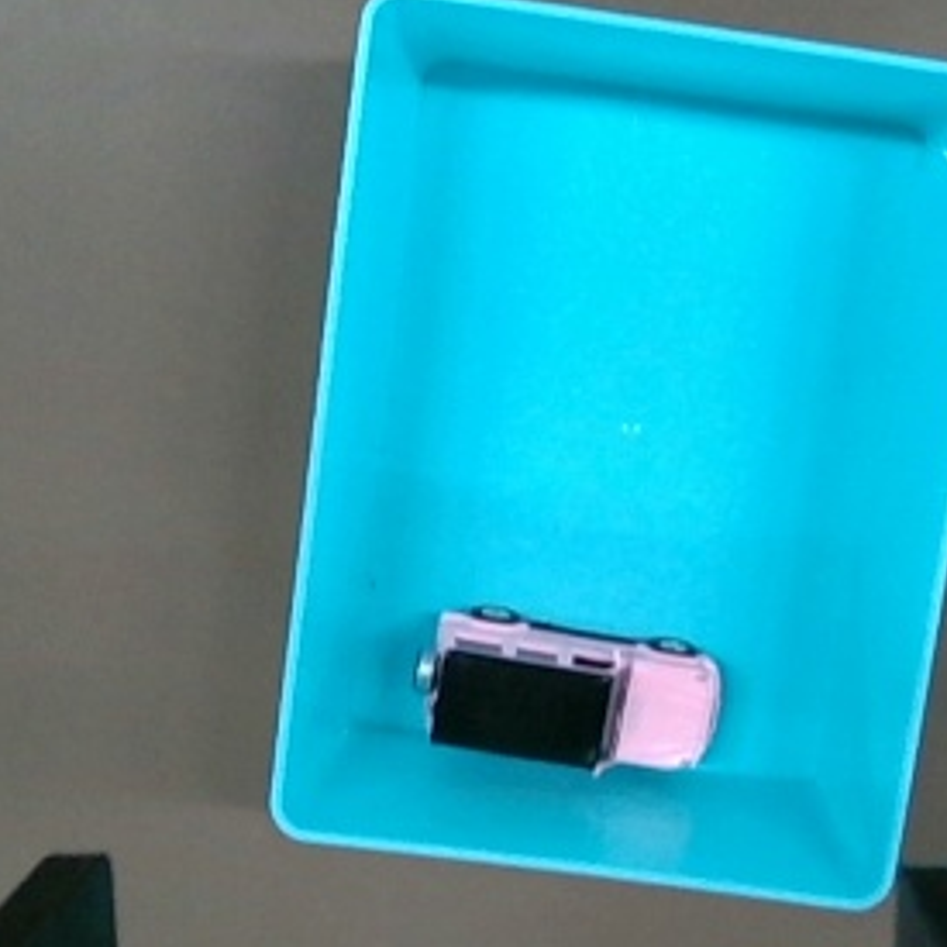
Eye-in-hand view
longest dimension the pink jeep toy
126 mm
To grasp the pink jeep toy, what opening width is needed?
55 mm
